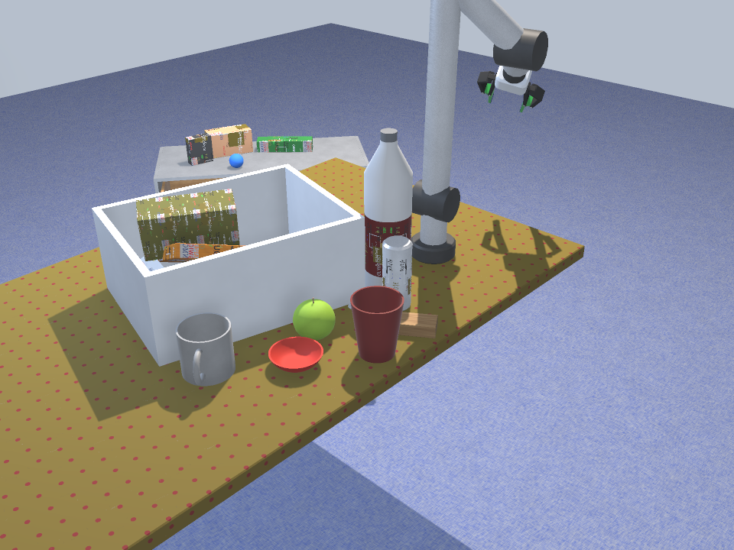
1. How far does the camera sit from the cup located at (377, 326)? Roughly is fine.
I'd estimate 126cm.
2. Find the distance between point (367, 270) and the mug located at (208, 354). Roughly is fine.
Best guess: 38cm.
3. how far between the bottle located at (385, 202) and the cup located at (377, 326)
Roughly is fine.
25cm
